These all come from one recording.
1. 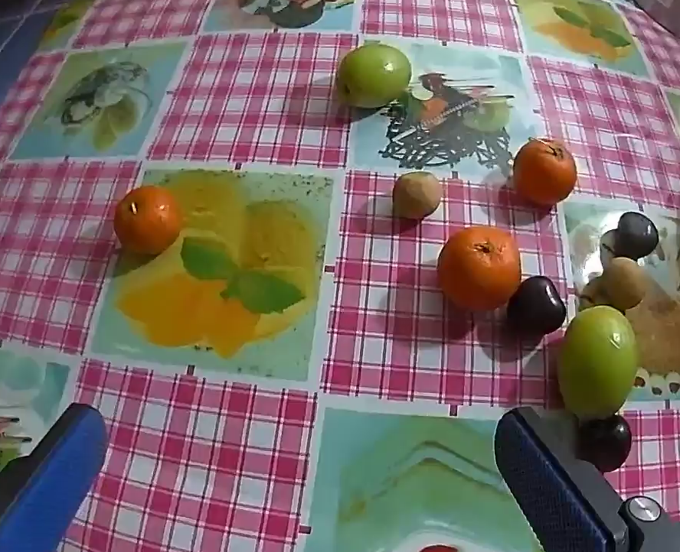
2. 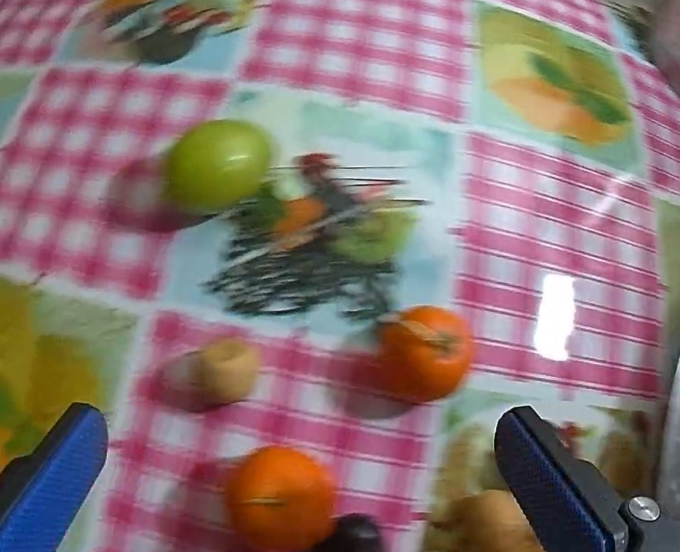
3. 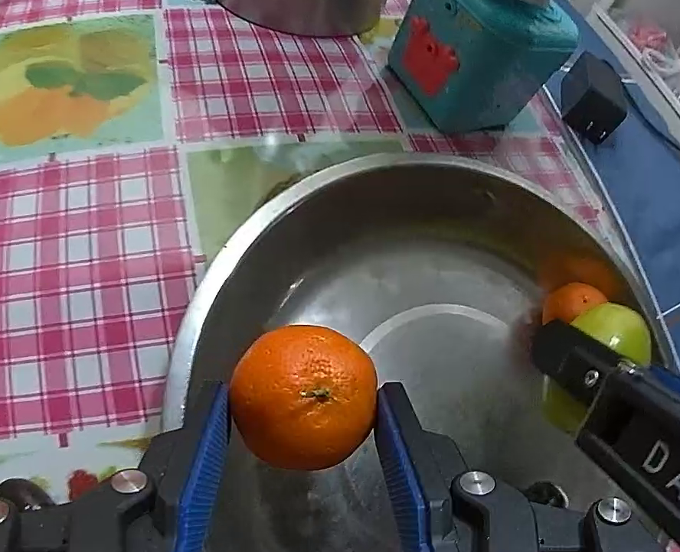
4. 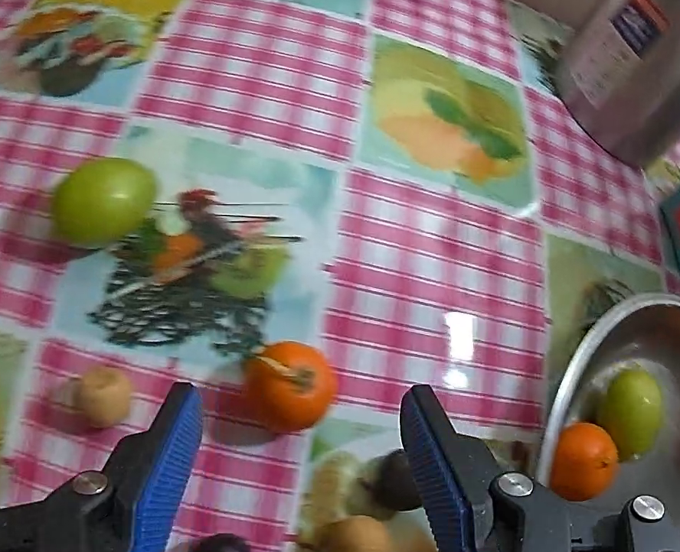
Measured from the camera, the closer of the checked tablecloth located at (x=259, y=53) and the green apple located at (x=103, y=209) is the green apple.
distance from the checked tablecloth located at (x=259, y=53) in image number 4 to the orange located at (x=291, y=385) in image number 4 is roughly 20.1cm
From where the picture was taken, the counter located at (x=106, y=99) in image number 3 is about 20.8cm away.
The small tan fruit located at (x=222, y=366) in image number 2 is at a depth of 16.3cm.
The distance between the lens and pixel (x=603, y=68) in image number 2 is 26.3cm.
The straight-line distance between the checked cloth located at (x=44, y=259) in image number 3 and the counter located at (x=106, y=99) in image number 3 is 9.5cm.
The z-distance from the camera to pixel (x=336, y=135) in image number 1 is 27.1cm.
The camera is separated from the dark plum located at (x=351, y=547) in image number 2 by 14.7cm.
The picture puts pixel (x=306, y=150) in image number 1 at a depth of 26.6cm.
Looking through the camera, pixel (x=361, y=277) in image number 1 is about 23.3cm away.
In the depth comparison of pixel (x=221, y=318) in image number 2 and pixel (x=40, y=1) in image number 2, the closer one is pixel (x=221, y=318) in image number 2.
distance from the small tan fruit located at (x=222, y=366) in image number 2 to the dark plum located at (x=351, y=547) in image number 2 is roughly 8.1cm
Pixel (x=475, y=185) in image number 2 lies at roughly 22.1cm from the camera.
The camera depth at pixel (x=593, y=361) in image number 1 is 17.9cm.
